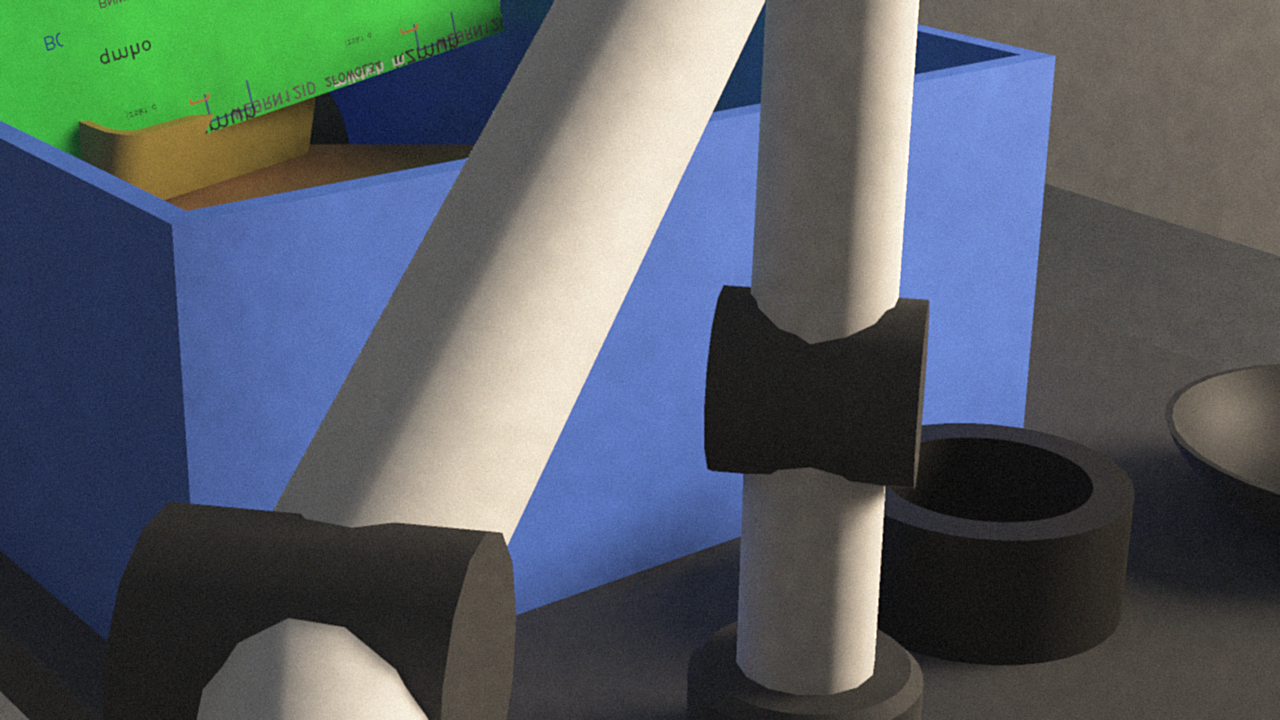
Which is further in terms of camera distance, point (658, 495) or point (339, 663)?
point (658, 495)

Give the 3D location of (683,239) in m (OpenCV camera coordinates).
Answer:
(0.016, -0.044, 0.755)

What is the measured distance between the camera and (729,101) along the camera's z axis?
100.8 centimetres

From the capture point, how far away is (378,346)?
1.343 ft

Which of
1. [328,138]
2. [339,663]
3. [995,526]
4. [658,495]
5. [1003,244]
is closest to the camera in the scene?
[339,663]

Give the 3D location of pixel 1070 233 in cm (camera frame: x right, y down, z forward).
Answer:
(80.7, -23.7, 391.4)

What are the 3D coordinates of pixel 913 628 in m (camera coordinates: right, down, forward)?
(0.096, 0.094, 0.730)

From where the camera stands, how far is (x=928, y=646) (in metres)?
0.729

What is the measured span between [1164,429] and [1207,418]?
2.02 inches

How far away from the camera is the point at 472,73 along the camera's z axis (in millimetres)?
1174

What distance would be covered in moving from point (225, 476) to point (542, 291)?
272 millimetres

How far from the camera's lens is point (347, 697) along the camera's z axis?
1.122ft

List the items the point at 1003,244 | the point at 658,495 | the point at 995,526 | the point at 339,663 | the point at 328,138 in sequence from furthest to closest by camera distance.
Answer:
the point at 328,138
the point at 1003,244
the point at 658,495
the point at 995,526
the point at 339,663

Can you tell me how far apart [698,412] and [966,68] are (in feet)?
0.593

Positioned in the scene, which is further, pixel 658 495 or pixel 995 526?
pixel 658 495

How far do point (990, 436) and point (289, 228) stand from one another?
0.956 ft

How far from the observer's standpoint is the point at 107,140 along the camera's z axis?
948 millimetres

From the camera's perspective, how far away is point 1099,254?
3.795m

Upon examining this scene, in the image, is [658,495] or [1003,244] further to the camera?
[1003,244]

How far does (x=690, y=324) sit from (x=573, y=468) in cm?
6.9

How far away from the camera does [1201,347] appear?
10.965 ft

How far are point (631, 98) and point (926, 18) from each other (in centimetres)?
407.7

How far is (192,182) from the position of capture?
3.274 ft
